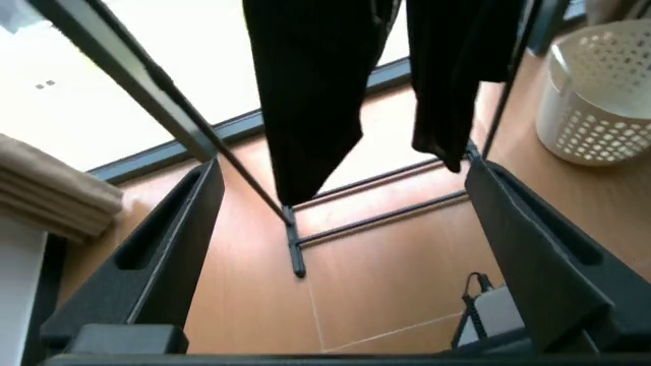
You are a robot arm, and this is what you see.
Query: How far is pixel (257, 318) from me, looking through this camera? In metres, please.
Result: ~1.151 metres
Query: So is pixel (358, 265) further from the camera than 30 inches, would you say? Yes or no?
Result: Yes
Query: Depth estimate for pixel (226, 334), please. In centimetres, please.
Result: ~114.5 centimetres
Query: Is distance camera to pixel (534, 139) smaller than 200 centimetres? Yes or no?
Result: Yes
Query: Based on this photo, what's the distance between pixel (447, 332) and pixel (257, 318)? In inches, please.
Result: ~24.6 inches
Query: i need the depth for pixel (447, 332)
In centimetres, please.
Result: ~100.4 centimetres
